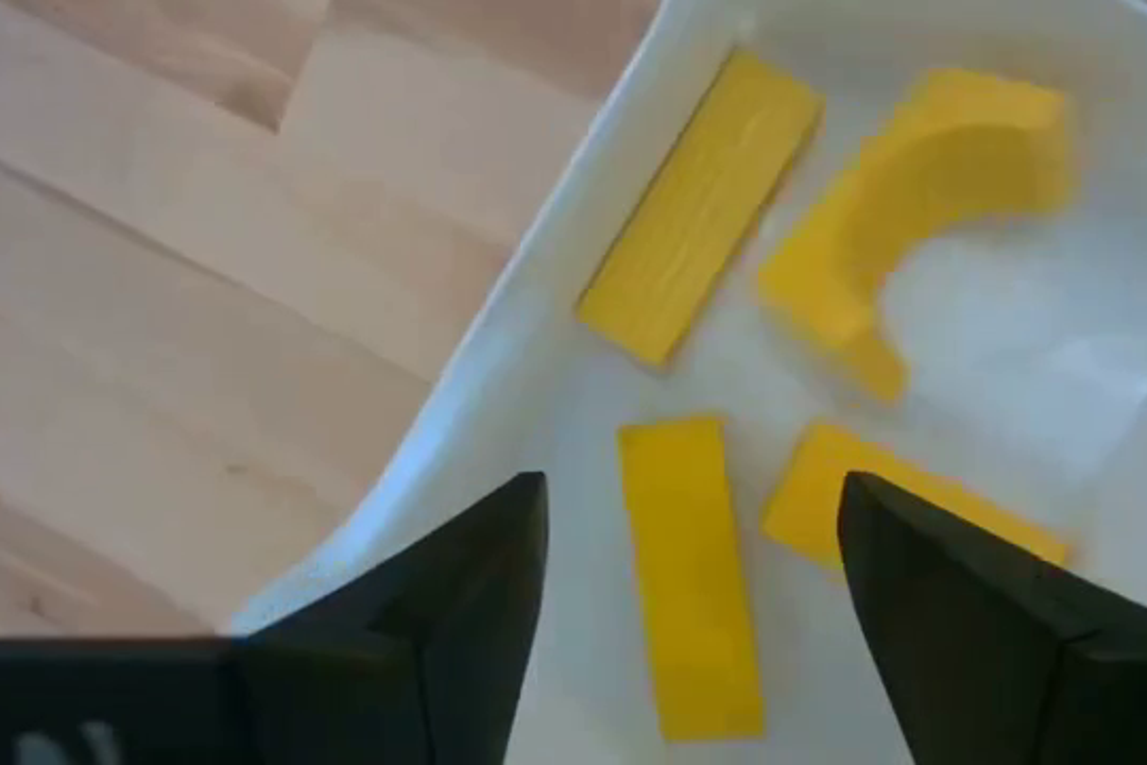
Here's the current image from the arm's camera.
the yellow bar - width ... 2.7 centimeters
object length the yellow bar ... 7.7 centimeters
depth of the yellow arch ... 15.2 centimeters
